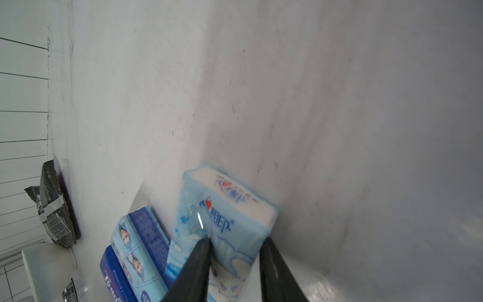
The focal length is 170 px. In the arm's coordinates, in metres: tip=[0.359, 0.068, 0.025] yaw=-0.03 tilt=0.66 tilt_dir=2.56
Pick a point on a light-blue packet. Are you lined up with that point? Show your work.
Light-blue packet: at (220, 210)
Going straight down, the gripper lands at: (235, 247)
Gap right in the image ≈ -0.001 m
Gap up in the image ≈ 0.025 m
Image right, in the arm's axes = (cos(yaw), sin(yaw)) = (cos(-0.03), sin(-0.03)) = (1.000, -0.030)
Image up, in the arm's axes = (-sin(yaw), cos(yaw)) = (0.030, 1.000)
Move = gap right · image right + gap up · image up = -0.001 · (1.000, -0.030) + 0.025 · (0.030, 1.000) = (0.000, 0.025) m
New position = tip + move = (0.359, 0.068) + (0.000, 0.025) = (0.359, 0.093) m
Length of the move = √(0.000² + 0.025²) = 0.025 m
Lined up (within 0.02 m)? 0.025 ≥ 0.02, so no
